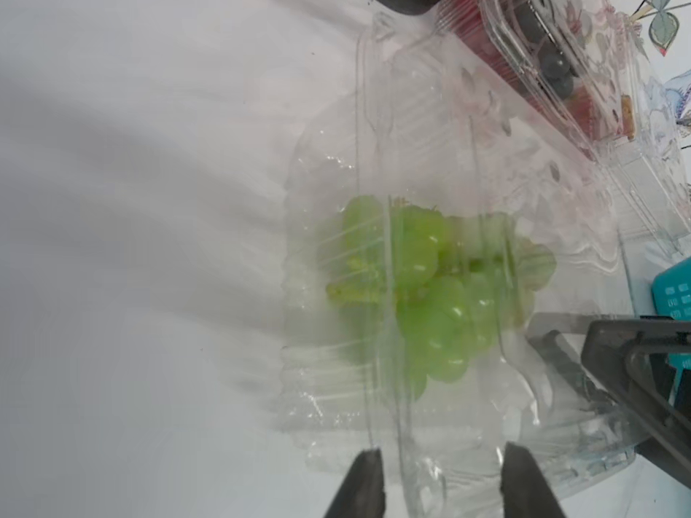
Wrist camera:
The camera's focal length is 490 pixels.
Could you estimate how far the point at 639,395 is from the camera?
14.3 cm
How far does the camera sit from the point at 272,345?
17.4 cm
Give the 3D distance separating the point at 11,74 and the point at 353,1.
15.2 cm
